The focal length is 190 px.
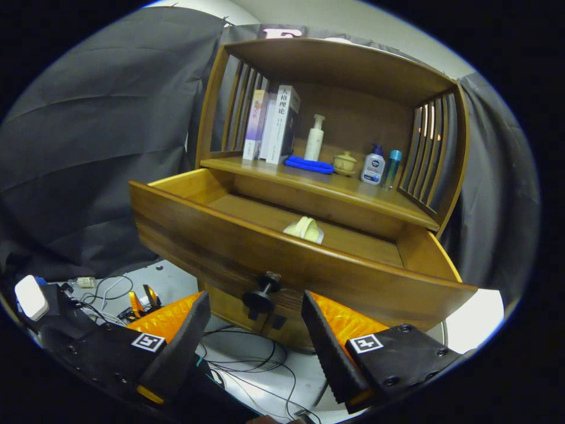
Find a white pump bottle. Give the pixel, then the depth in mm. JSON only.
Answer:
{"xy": [315, 138], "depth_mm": 556}

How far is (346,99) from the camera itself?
544 mm

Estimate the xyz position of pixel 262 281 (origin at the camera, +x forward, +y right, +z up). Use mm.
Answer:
(208, -22, -92)

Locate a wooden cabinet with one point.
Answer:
(333, 76)

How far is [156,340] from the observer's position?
54 mm

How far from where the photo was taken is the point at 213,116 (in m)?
0.377

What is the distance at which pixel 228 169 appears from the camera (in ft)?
1.291

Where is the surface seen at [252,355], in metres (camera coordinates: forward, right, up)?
(0.585, -0.104, -0.694)

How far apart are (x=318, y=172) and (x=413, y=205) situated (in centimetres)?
28.0

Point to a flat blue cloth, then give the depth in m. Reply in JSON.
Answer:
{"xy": [309, 165], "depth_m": 0.524}

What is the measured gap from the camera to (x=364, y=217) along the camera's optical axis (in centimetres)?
47.1

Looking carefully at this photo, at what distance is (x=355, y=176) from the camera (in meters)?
0.611

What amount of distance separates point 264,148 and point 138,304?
796mm

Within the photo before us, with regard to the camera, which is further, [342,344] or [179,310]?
[179,310]

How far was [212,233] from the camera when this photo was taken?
213 mm

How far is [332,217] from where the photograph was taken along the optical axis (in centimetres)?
49.9

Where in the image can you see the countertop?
(351, 189)

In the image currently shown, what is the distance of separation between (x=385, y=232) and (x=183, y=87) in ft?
3.842

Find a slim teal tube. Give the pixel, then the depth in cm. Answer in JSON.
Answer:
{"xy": [392, 168], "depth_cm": 50.4}

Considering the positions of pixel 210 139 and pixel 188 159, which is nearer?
pixel 210 139

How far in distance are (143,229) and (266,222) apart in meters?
0.261

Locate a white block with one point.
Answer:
(31,297)

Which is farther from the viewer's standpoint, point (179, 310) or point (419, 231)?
point (419, 231)
